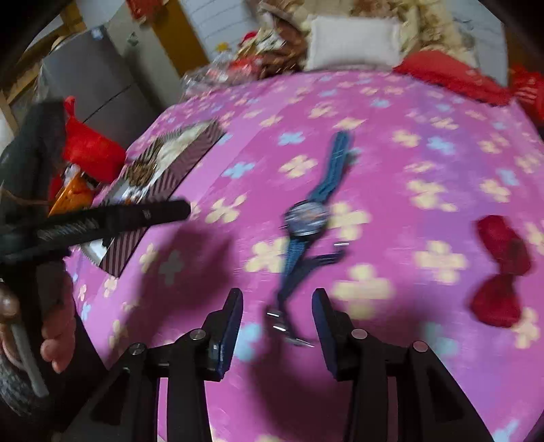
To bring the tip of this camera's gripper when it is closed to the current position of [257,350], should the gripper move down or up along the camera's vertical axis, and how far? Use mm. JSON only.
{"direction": "down", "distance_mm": 42}

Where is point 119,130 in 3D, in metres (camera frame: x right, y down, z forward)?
(-1.082, -0.779, 1.015)

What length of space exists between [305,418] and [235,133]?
1.360 ft

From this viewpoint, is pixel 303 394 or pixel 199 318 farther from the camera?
pixel 199 318

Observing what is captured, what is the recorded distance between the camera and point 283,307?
0.150 m

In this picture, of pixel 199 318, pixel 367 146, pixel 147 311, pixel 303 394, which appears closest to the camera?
pixel 303 394

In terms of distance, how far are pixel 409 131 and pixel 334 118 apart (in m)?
0.121

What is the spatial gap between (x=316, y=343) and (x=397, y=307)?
0.062 meters

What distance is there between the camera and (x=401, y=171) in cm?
18.5

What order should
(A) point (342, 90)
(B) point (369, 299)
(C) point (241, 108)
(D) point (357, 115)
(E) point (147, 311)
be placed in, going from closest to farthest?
(B) point (369, 299), (E) point (147, 311), (D) point (357, 115), (A) point (342, 90), (C) point (241, 108)

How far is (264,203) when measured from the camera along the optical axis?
0.715 feet

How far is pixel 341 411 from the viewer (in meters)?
0.095

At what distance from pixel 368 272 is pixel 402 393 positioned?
0.100 meters

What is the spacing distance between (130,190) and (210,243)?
1.064 feet

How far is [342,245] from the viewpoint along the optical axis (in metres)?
0.163

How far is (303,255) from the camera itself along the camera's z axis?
16.9cm

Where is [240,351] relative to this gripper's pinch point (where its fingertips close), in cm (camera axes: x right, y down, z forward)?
(-2.6, 4.6, 1.0)

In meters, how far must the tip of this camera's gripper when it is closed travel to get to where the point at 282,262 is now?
0.047

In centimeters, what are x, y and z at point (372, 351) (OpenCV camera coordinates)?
(3.6, 4.1, 6.4)

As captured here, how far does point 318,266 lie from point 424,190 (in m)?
0.133

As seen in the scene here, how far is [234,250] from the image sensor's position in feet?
0.639

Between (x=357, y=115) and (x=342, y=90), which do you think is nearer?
(x=357, y=115)

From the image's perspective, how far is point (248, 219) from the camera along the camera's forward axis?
211mm

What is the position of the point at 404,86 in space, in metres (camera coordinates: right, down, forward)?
(0.306, -0.362, 0.317)

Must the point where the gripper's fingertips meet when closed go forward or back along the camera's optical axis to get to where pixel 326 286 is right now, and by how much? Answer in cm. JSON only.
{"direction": "forward", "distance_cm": 2.0}

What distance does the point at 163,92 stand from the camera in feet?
4.161
